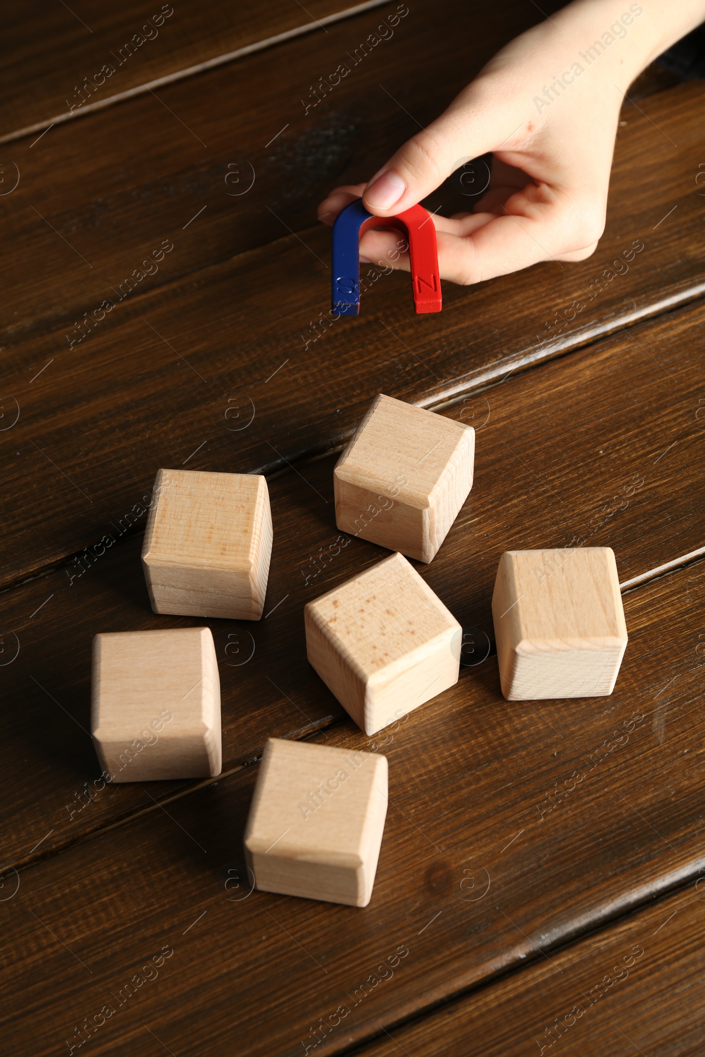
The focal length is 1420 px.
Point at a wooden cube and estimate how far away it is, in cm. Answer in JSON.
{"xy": [383, 643], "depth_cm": 41.5}
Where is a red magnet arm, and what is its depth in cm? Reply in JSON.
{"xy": [417, 253], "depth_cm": 48.0}
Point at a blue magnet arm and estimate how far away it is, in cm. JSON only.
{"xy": [347, 259], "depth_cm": 48.1}
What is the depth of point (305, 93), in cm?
55.7
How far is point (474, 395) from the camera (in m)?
0.489
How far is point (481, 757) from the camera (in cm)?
42.6
